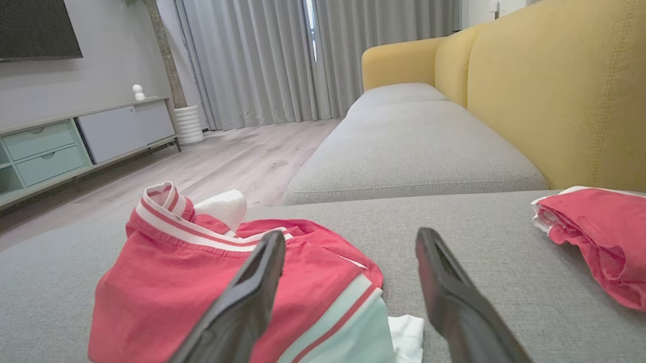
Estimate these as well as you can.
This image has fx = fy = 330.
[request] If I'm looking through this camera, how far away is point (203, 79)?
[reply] Along the camera's viewing axis, point (203, 79) is 158.4in out.
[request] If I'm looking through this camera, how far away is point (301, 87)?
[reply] Along the camera's viewing axis, point (301, 87) is 150.7in out.
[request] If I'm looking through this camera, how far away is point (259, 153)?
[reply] Along the camera's viewing axis, point (259, 153) is 104.2in out.
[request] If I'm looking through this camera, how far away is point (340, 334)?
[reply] Along the camera's viewing axis, point (340, 334) is 7.1in out.
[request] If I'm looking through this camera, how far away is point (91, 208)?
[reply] Along the camera's viewing axis, point (91, 208) is 75.6in out.
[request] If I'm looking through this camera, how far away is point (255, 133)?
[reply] Along the camera's viewing axis, point (255, 133) is 140.3in out.
